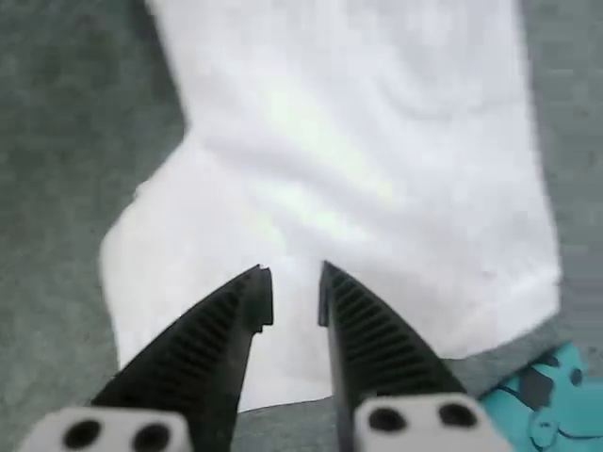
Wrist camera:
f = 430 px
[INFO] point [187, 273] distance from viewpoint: 18.4 cm
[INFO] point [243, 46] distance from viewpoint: 17.0 cm
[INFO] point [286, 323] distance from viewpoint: 20.3 cm
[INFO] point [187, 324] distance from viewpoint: 10.5 cm
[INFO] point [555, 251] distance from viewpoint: 23.8 cm
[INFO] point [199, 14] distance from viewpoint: 16.3 cm
